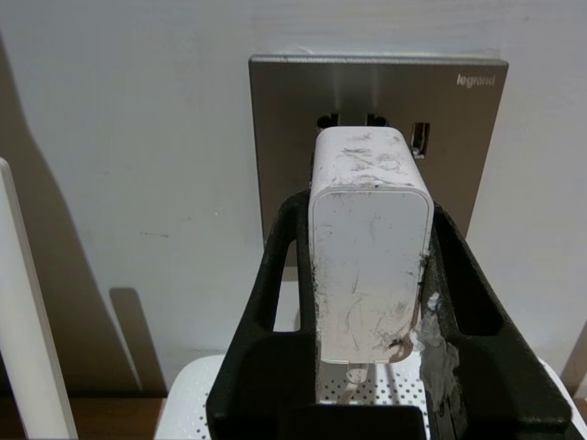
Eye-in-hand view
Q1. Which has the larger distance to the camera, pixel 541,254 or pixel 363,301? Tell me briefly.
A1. Measured from the camera, the farther of pixel 541,254 and pixel 363,301 is pixel 541,254.

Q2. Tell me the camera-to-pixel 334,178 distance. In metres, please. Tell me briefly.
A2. The depth of pixel 334,178 is 0.10 meters.

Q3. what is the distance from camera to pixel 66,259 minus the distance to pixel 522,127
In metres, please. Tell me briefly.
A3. Subtracting the depth of pixel 522,127 from that of pixel 66,259 gives 0.06 meters.

